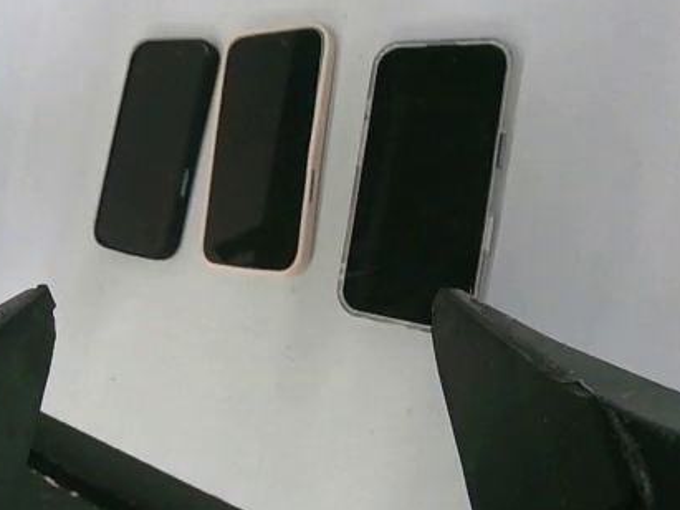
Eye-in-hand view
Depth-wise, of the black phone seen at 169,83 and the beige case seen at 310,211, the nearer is the beige case.
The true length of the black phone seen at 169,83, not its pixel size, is 14.9cm.
